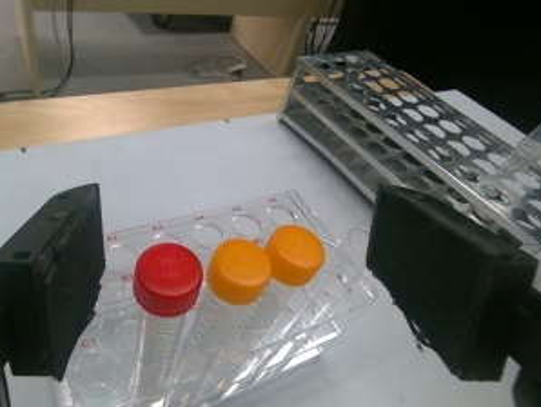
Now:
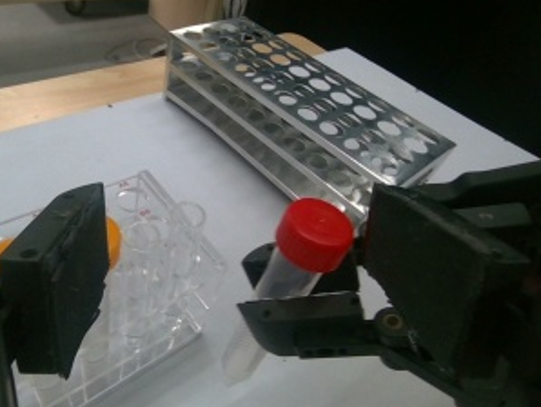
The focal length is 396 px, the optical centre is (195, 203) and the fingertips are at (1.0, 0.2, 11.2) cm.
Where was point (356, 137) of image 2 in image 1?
[492, 183]
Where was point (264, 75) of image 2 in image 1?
[390, 109]
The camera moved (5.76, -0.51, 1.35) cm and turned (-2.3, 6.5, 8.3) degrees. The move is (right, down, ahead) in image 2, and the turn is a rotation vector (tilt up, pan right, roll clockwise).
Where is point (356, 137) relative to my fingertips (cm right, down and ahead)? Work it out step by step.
Same point in image 1: (492, 183)
Lens distortion: small
Without the rotation = (492, 183) rotated by (2.3, -6.5, -8.3) degrees = (422, 132)
Disparity in x = 422 - 356 = 66 px
Pixels from centre = 422 - 195 = 227 px
Depth = (focal length * move right - pixels from centre * move ahead) / disparity = (396 * 5.76 - 227 * 1.35) / 66 = (2280.96 - 306.45) / 66 = 1974.51 / 66 = 29.9 cm
Right of the camera = (x - centre x) * depth / focal length = (356 - 195) * 29.9 / 396 = 12.2 cm
Down from the camera = (y - centre y) * depth / focal length = (137 - 203) * 29.9 / 396 = -5.0 cm
From the fingertips = (right, down, depth) - fingertips = (12.2, -5.0, 29.9) - (1.0, 0.2, 11.2) = (11.2, -5.2, 18.7) cm
Between the fingers? no
